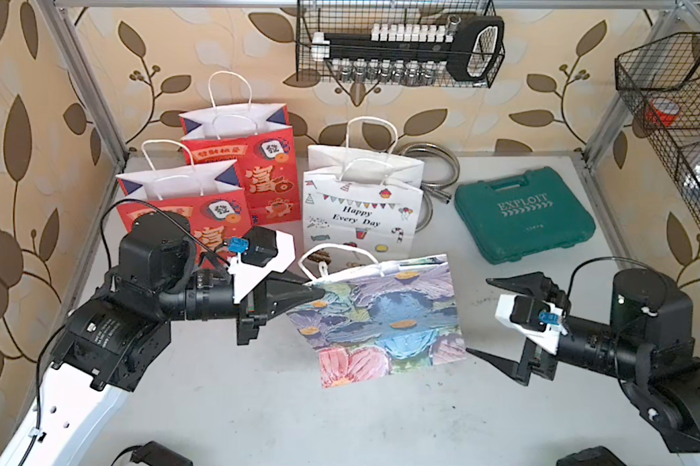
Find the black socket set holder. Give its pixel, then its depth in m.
(463, 48), 0.849 m
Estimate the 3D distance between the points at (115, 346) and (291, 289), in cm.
18.8
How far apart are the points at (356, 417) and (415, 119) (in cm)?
68.0
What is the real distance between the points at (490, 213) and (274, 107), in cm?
50.7
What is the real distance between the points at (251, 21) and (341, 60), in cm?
23.9
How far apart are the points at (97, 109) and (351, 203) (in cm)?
66.8
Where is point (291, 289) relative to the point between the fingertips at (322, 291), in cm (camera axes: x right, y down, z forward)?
-3.4, -0.9, -3.1
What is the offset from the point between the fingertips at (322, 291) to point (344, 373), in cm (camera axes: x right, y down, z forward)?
3.1, 13.7, 11.6
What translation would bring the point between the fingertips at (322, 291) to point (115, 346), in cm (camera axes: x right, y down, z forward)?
-18.9, 2.6, -13.3
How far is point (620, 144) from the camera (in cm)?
118.8
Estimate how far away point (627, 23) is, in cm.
98.6
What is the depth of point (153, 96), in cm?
113.3
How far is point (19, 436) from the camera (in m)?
0.422
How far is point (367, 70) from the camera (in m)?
0.890
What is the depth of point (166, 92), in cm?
111.9
